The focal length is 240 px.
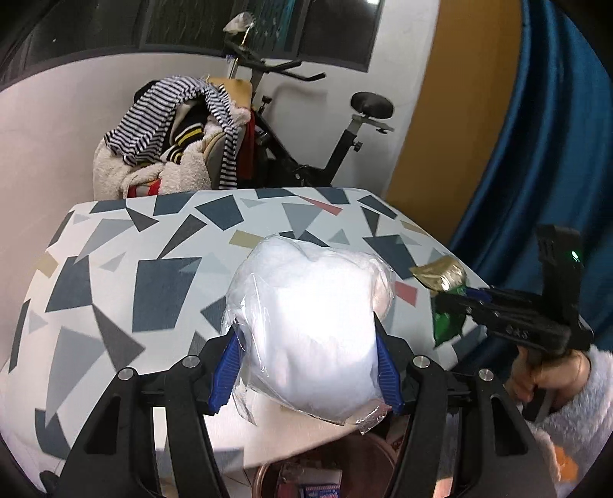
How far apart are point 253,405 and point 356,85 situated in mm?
1423

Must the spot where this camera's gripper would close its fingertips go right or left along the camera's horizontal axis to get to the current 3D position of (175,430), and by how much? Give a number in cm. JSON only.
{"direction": "left", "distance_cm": 3.5}

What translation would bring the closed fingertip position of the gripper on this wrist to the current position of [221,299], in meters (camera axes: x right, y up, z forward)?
(-0.119, -0.029, 0.189)

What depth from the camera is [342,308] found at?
10.7 cm

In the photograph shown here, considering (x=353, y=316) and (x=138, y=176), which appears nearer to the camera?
(x=353, y=316)

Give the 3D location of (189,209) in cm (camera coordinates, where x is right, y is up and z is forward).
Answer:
(-26.6, 10.4, 49.1)

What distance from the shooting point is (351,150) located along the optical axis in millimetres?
1261

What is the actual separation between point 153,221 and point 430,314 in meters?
0.579

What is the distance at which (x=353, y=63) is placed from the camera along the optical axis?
1.030 metres

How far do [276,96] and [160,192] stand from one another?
101.0 centimetres

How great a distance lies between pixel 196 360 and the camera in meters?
0.075

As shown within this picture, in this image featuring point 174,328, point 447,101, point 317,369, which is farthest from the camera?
point 447,101

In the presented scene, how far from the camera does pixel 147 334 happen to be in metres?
0.244

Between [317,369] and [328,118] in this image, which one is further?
[328,118]

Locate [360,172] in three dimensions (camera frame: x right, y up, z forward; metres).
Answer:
(0.329, 0.487, 1.314)

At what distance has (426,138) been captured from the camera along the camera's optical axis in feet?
2.004

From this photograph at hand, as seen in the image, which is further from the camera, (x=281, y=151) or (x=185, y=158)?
(x=281, y=151)

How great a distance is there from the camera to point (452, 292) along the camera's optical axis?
210mm

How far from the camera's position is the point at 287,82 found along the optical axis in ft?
3.780

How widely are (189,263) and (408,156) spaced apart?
0.699m

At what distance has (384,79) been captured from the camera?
97.1 centimetres

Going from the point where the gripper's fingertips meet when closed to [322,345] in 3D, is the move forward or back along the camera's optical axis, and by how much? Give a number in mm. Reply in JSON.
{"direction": "back", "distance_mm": 31}

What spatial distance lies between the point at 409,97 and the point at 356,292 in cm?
134.5

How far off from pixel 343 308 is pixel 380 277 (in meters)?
0.040

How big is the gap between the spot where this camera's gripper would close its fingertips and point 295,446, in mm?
177

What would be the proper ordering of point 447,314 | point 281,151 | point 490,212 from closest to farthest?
point 447,314 < point 490,212 < point 281,151

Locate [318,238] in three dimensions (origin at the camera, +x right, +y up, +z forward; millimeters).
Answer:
(28, 34, 485)
